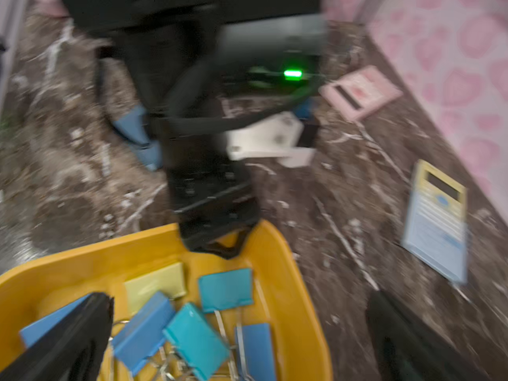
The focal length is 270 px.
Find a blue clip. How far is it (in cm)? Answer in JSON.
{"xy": [140, 339], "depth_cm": 21.5}
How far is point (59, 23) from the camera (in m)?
0.421
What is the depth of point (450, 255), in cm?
35.0
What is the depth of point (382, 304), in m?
0.087
